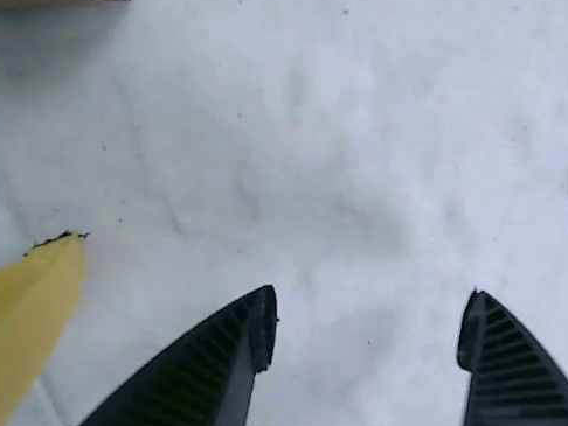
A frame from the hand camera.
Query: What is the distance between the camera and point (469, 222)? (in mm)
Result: About 142 millimeters.
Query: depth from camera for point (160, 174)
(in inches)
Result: About 5.7 inches from the camera.
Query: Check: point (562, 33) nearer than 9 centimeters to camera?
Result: no
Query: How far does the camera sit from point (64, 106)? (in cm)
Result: That's 14.3 centimeters.
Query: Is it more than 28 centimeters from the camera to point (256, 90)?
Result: no
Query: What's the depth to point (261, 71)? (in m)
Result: It's 0.137 meters away.
